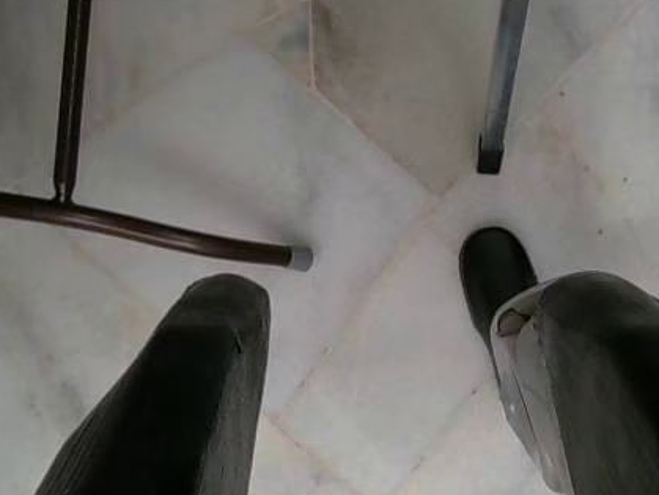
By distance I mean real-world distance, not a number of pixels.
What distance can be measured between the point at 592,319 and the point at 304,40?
60.2 cm

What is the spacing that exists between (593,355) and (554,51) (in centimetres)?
59.5

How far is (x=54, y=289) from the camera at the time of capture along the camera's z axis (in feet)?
2.30

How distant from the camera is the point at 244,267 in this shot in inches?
26.18

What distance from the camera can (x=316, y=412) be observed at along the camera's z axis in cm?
66.5

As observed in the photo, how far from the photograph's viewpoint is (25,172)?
69.2 cm

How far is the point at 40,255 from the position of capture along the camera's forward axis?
0.70 m

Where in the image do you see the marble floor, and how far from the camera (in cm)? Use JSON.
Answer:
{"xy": [373, 128], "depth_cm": 63.6}

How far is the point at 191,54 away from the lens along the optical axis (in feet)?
2.15

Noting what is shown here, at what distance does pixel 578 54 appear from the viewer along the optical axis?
0.60m

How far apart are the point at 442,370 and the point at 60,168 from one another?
1.316ft

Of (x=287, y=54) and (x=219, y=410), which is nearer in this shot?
(x=219, y=410)

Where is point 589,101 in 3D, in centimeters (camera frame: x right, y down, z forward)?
(25.1, -14.2, 60.5)

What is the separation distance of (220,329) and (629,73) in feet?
2.05

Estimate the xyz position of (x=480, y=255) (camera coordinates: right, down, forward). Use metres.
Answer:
(0.147, 0.007, 0.615)

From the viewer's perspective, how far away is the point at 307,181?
0.65 m

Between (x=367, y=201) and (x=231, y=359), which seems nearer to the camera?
(x=231, y=359)

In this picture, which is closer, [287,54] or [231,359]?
[231,359]
